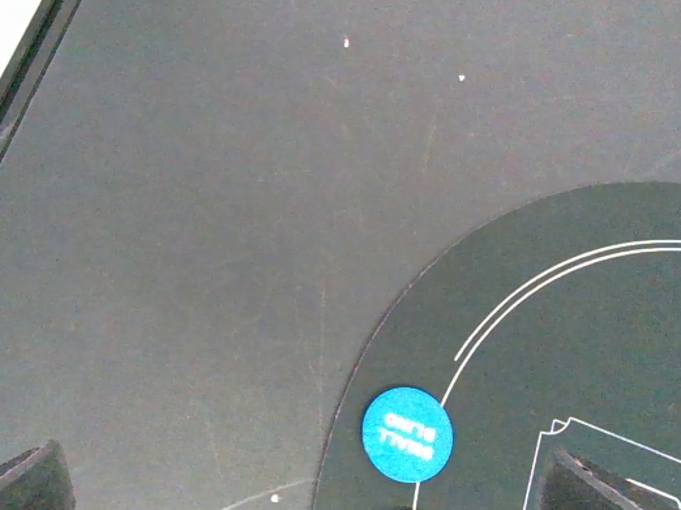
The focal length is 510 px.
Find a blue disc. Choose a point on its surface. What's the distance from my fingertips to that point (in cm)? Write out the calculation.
Where the fingertips would meet: at (306, 479), depth ≈ 9.6 cm
Blue disc: at (407, 428), depth ≈ 26.5 cm
Ahead = object depth − fingertip depth = 26.5 − 9.6 = 16.9 cm
Right of the fingertips ≈ 5.3 cm
Down from the fingertips ≈ 3.2 cm
Straight-line distance = √(ahead² + right² + down²) = √(16.9² + 5.3² + 3.2²) = 18.0 cm
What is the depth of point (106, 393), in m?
0.265
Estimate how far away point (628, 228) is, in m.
0.326
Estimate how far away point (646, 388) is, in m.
0.291
